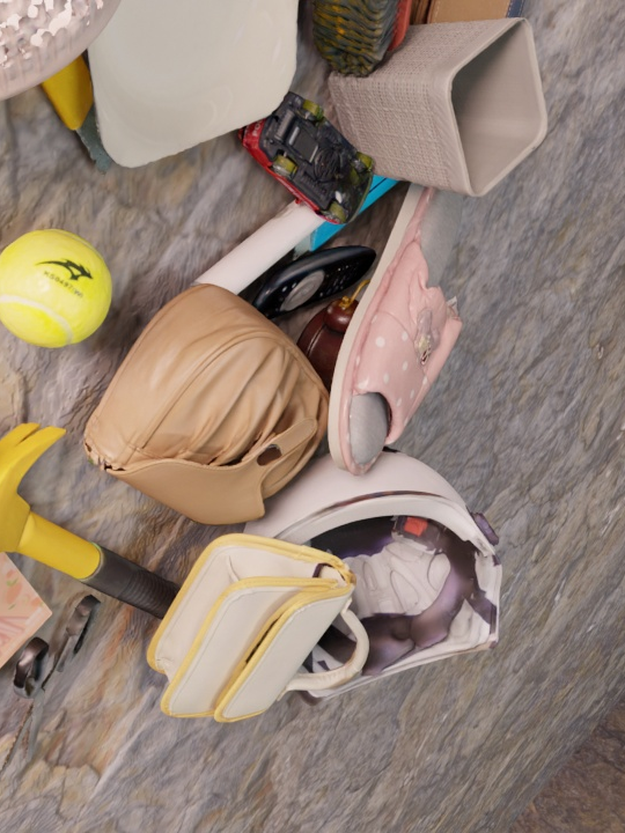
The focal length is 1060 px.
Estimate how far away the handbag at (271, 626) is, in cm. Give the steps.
Edge pixels: (148, 644), (367, 643)
Real size ≈ 17.3 cm
Apparent size = √((367 − 148)² + (644 − 643)²) = 219 px
Depth = focal length × real size ÷ apparent size = 1060 × 17.3 ÷ 219 = 83.7 cm
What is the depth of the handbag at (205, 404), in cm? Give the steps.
Edge pixels: (272, 322), (152, 498)
Real size ≈ 14.7 cm
Apparent size = √((272 − 152)² + (498 − 322)²) = 213 px
Depth = focal length × real size ÷ apparent size = 1060 × 14.7 ÷ 213 = 73.2 cm
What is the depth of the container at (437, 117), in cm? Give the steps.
Edge pixels: (329, 101), (545, 102)
Real size ≈ 14.7 cm
Apparent size = √((545 − 329)² + (102 − 101)²) = 216 px
Depth = focal length × real size ÷ apparent size = 1060 × 14.7 ÷ 216 = 72.1 cm
